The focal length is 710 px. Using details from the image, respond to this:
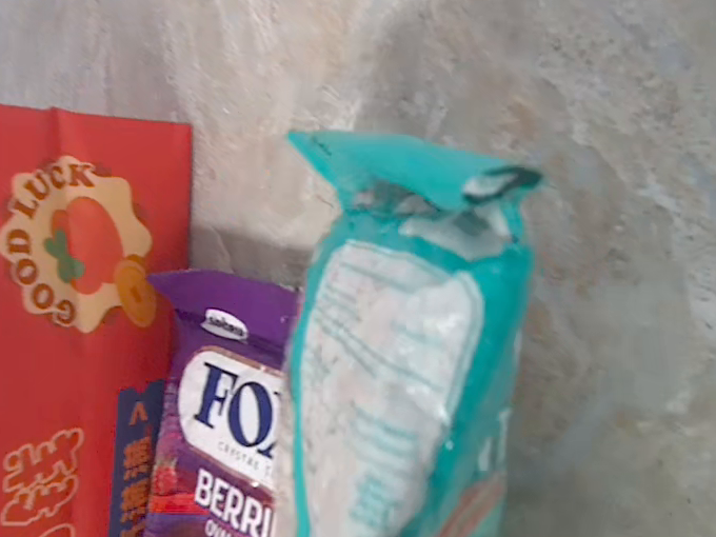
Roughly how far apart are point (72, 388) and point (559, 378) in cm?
16.1

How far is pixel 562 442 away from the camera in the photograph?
0.598ft

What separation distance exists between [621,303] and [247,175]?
14.8cm

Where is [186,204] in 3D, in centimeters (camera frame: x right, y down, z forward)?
(-6.9, -2.4, 28.4)

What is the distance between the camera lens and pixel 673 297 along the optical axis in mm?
163

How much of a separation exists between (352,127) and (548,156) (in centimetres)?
7.1

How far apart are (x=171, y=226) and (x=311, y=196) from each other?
6.6 centimetres

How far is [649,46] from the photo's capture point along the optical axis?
0.542 ft

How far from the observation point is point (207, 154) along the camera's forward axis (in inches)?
11.14

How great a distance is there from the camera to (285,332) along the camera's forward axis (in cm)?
22.6

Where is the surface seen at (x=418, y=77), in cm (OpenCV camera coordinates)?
(1.7, -5.3, 21.1)

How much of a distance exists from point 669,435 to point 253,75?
0.181 m

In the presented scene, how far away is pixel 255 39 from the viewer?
0.856 ft

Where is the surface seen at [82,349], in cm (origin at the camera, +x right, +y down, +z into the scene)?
(-9.5, 2.6, 24.4)

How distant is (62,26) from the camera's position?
14.30 inches

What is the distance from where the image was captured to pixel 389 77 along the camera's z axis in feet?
0.718

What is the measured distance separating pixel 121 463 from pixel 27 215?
0.092 metres

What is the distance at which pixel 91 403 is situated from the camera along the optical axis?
0.248m
